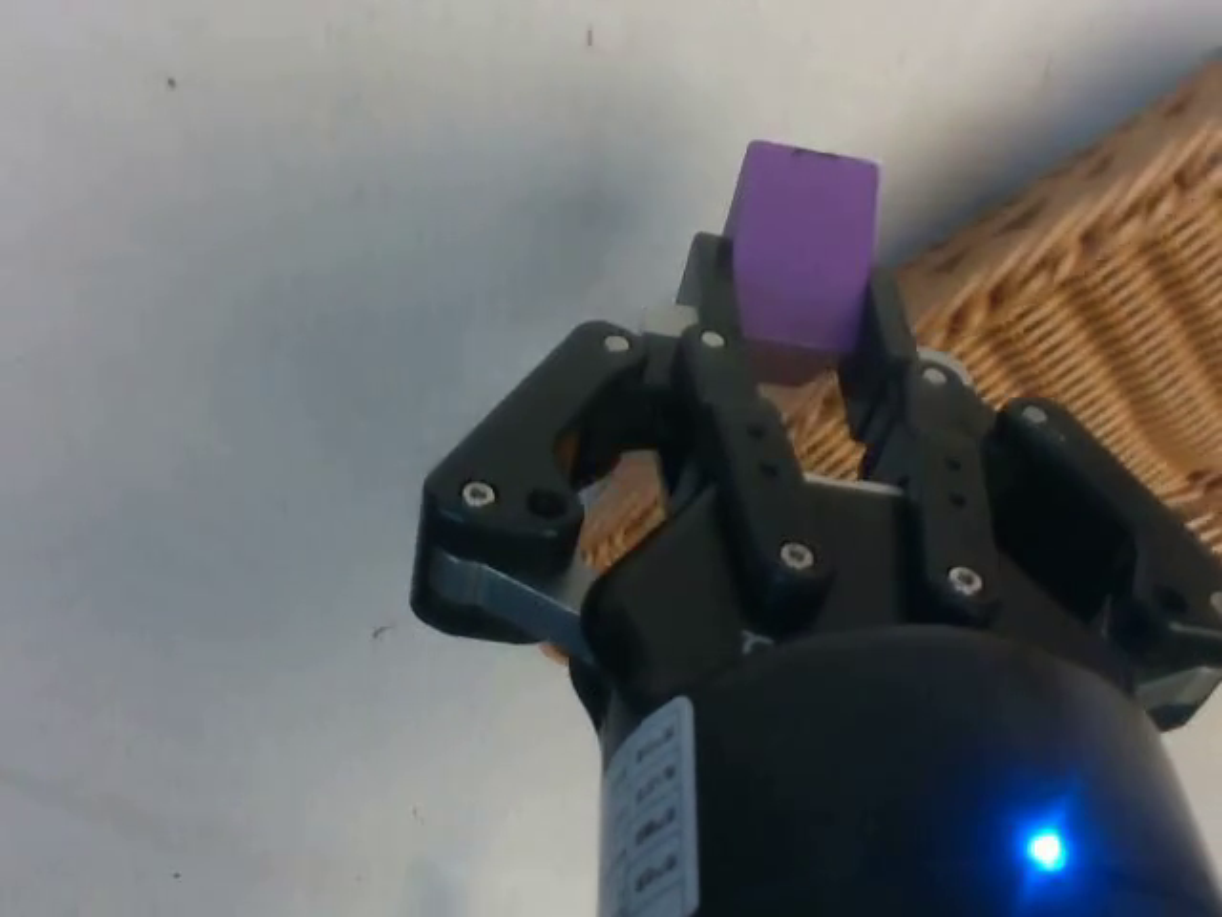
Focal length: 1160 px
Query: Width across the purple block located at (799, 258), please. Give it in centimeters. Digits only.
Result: 2.6
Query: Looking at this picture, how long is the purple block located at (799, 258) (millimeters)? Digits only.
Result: 40
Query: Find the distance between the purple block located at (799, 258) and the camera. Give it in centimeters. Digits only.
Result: 22.1
